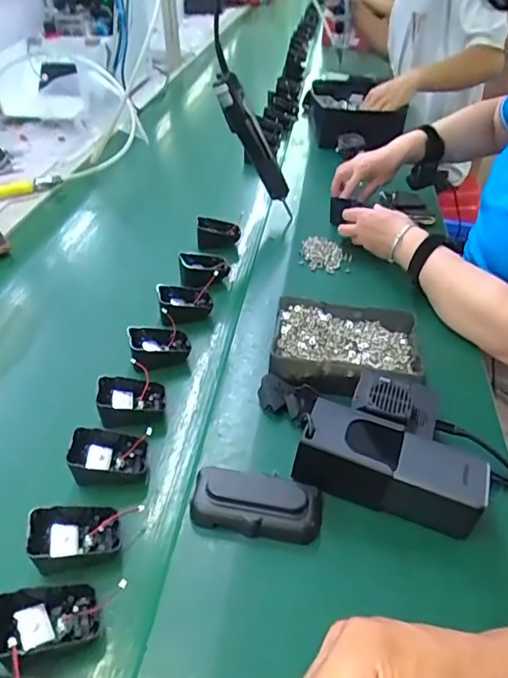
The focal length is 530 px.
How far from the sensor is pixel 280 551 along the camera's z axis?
42.9 cm

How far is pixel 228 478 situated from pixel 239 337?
22.5 cm

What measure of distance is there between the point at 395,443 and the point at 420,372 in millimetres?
126

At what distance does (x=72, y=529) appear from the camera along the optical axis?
0.427 m

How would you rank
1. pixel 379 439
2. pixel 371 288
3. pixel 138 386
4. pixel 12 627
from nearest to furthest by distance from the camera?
pixel 12 627, pixel 379 439, pixel 138 386, pixel 371 288

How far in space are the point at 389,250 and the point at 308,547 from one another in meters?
0.472

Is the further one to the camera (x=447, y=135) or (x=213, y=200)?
(x=213, y=200)

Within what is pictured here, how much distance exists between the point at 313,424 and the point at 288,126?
99.8cm

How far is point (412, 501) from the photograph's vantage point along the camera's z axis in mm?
438

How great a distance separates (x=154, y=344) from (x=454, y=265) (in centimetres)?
38.7

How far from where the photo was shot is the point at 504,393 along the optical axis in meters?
0.727

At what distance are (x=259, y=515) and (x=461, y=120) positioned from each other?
0.769 metres

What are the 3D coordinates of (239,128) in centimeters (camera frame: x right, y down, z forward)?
(-2.2, -31.7, 79.9)

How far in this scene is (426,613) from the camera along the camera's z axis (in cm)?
41.2

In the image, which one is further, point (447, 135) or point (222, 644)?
point (447, 135)

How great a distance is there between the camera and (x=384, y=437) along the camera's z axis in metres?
0.455

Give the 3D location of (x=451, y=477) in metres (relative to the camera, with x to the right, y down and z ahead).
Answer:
(0.162, 0.114, 0.434)

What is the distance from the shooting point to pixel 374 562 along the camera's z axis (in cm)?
43.0

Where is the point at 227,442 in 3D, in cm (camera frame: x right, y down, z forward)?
(-2.5, 10.1, 51.3)

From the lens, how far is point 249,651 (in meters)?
0.379

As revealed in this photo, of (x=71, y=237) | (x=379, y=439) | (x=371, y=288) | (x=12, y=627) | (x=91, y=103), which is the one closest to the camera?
(x=12, y=627)

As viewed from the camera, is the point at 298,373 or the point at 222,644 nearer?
the point at 222,644

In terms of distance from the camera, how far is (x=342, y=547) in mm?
434
